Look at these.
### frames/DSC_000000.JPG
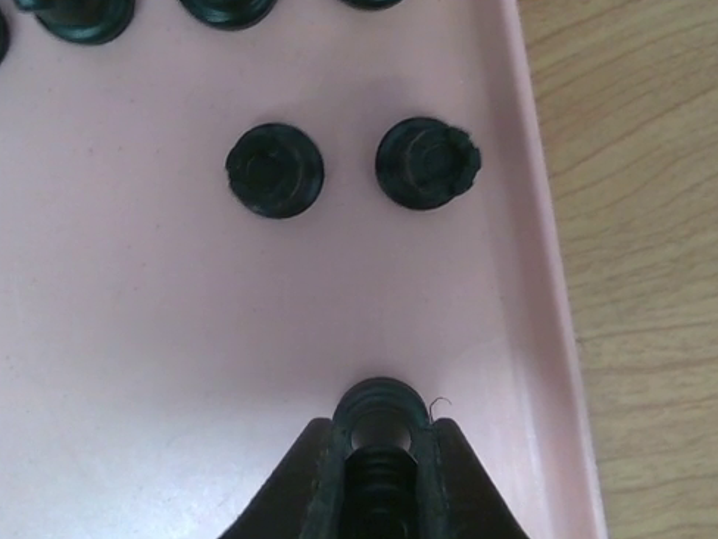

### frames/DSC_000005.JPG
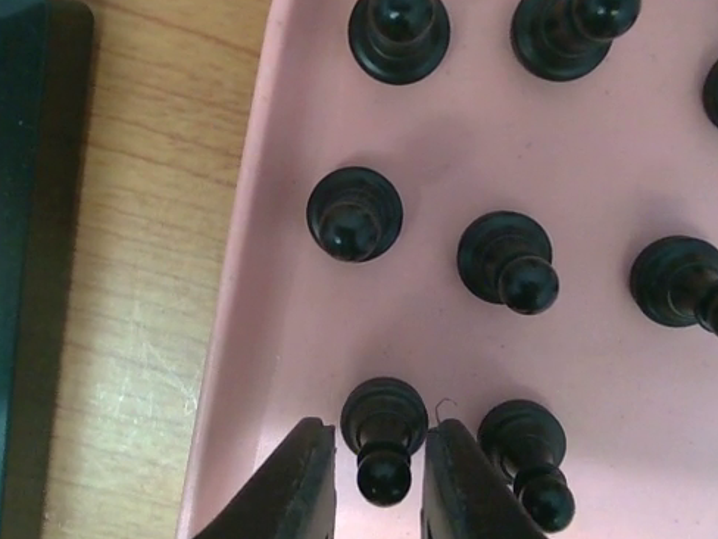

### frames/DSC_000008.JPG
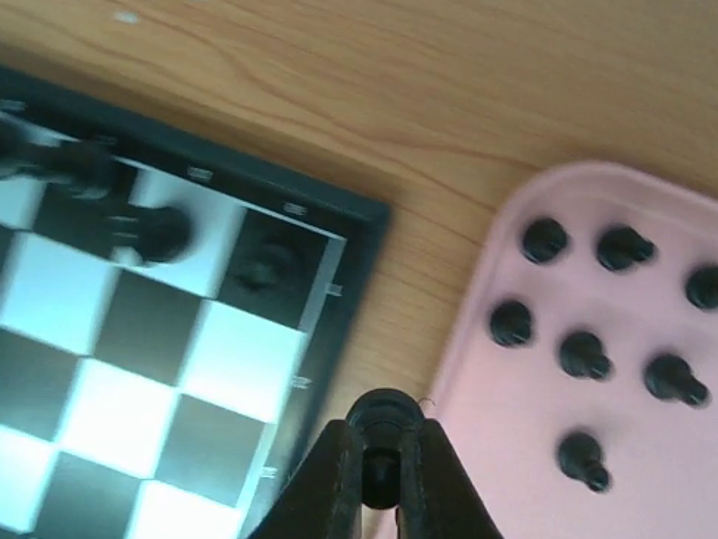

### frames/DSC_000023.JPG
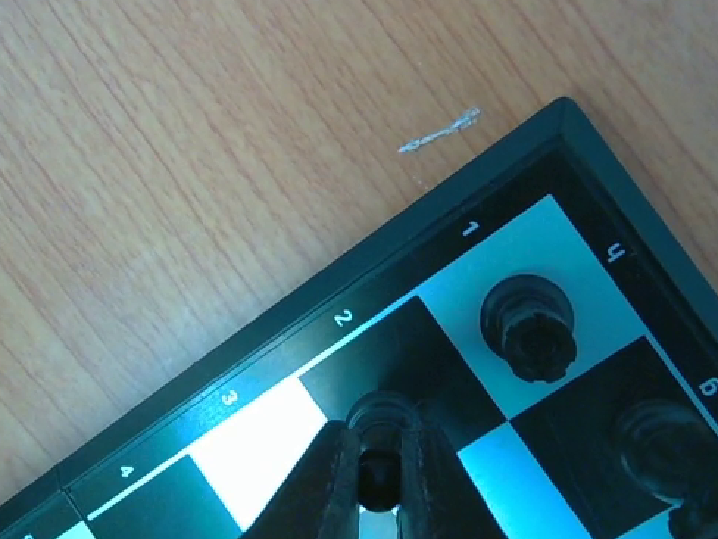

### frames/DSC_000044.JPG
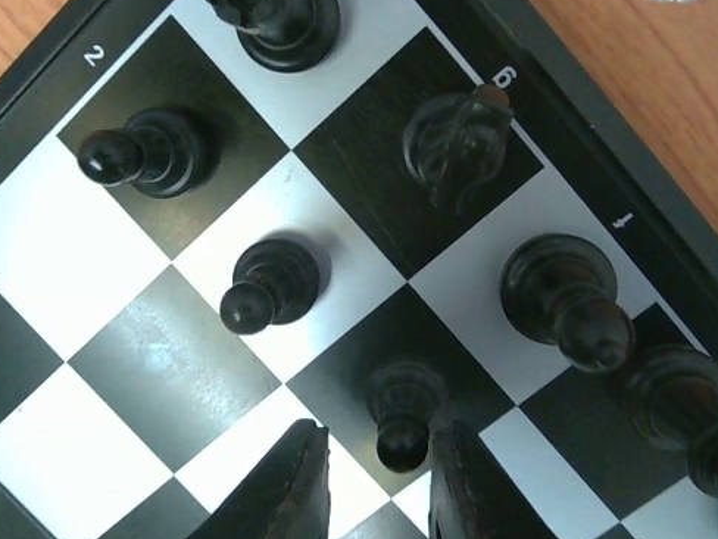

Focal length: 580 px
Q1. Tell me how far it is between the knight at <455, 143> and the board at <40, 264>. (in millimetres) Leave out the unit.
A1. 85

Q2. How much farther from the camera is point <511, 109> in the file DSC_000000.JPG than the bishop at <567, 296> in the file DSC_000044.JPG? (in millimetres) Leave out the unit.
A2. 22

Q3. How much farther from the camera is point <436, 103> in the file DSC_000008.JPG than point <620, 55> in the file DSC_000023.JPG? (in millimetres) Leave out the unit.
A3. 72

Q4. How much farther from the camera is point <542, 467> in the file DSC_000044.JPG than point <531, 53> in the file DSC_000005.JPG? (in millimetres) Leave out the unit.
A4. 24

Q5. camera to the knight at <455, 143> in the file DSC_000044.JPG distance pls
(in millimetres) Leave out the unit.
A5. 71

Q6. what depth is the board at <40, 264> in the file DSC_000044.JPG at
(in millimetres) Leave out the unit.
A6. 112

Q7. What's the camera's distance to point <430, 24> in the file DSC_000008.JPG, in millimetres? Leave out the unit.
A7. 188

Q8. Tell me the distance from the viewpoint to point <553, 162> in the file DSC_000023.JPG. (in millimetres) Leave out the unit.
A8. 108

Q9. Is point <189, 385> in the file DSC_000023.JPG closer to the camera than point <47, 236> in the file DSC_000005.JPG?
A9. no

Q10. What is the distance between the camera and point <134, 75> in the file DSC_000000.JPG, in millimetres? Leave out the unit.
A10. 106

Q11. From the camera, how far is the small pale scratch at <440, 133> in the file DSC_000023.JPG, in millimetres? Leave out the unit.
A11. 127

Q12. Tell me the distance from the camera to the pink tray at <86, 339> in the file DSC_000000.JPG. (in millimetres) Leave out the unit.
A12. 114

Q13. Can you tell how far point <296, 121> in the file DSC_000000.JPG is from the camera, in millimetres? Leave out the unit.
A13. 109

